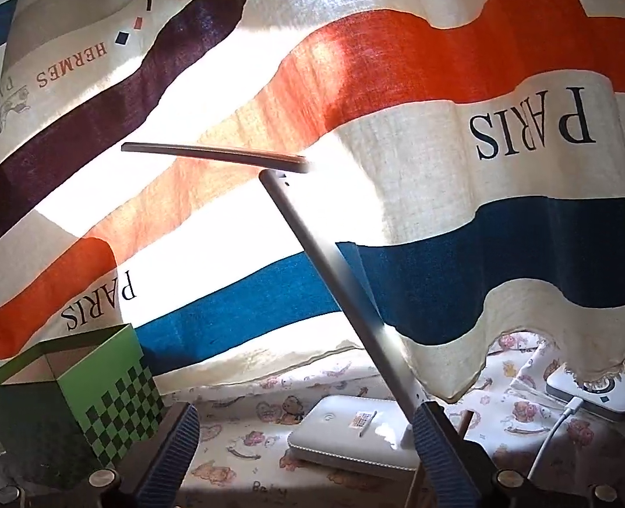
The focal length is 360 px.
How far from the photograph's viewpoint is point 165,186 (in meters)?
0.348

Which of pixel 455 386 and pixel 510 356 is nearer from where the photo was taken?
pixel 455 386

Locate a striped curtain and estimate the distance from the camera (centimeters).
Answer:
(365, 92), 19.1 centimeters

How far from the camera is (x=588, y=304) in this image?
0.556 ft

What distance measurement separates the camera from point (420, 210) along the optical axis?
0.197 meters

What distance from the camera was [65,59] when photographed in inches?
10.57

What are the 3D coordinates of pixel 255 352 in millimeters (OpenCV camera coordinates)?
(-59, 101, 356)

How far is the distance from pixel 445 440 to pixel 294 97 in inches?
9.06

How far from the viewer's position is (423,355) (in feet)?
0.711

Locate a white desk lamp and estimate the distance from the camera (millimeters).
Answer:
[353,437], 262 millimeters

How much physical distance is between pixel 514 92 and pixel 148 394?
440mm

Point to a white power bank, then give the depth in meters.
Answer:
[593,396], 0.226 meters

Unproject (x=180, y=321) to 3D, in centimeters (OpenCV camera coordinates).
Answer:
(-14.6, 7.1, 37.3)

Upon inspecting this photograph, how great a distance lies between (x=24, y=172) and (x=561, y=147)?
1.441ft

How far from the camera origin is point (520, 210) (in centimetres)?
23.8

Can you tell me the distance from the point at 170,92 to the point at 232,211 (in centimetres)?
13.8

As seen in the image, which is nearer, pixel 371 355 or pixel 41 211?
pixel 371 355

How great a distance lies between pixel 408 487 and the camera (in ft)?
0.756

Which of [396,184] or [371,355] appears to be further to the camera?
[371,355]

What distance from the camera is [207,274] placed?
0.348 meters
